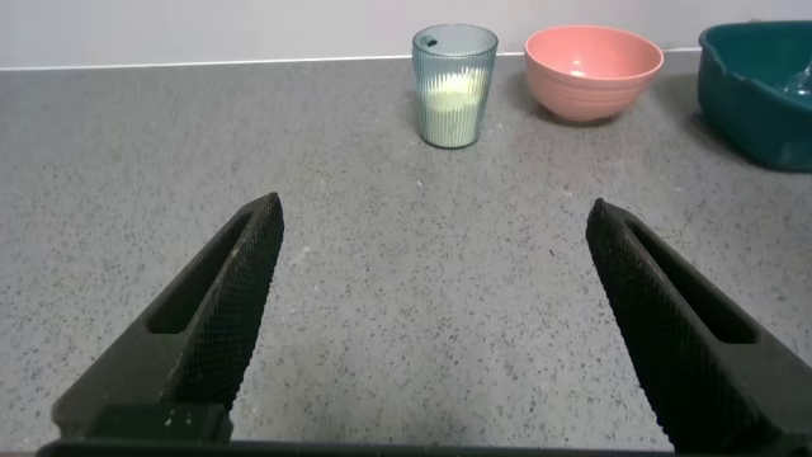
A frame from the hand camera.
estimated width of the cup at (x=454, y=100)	7.1 centimeters
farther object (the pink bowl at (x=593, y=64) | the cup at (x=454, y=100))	the pink bowl
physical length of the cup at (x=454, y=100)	13.0 centimeters
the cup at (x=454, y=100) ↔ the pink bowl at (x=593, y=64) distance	22.5 centimeters
